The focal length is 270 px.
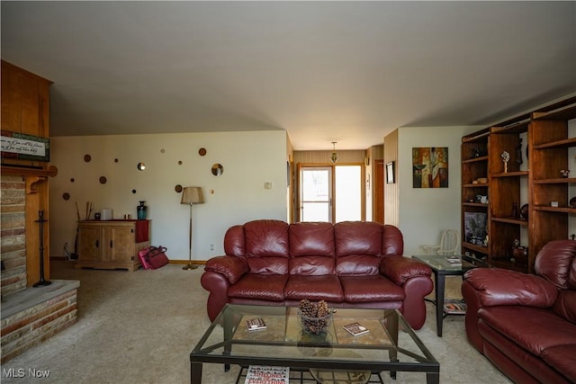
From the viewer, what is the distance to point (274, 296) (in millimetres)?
2471

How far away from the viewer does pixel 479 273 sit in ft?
7.26

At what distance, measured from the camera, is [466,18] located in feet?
5.89

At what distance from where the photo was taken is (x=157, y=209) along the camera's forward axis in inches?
204

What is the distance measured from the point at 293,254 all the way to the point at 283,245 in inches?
6.0

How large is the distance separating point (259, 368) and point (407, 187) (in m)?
4.01

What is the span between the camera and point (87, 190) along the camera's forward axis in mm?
5289

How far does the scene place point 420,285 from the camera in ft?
8.02

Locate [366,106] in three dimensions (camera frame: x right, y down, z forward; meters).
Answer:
(1.05, -1.14, 3.60)

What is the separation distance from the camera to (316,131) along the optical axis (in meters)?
5.13

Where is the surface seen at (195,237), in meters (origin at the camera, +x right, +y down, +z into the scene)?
(-1.74, 0.87, 5.11)

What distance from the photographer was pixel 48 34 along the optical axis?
198cm

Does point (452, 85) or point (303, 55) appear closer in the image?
point (303, 55)

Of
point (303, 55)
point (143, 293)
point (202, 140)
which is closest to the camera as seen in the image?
point (303, 55)

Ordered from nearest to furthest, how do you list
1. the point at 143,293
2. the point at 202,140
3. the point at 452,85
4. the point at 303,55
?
the point at 303,55 < the point at 452,85 < the point at 143,293 < the point at 202,140

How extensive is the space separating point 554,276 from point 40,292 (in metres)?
4.38

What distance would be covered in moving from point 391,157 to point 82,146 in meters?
6.01

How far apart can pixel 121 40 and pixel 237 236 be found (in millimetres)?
2080

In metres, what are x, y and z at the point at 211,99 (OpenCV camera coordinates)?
(-0.94, -1.14, 3.33)

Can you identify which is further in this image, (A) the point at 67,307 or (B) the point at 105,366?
(A) the point at 67,307

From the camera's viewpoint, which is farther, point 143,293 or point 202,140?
point 202,140

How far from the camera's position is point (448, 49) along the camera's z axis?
86.3 inches

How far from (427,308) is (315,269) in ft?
4.29
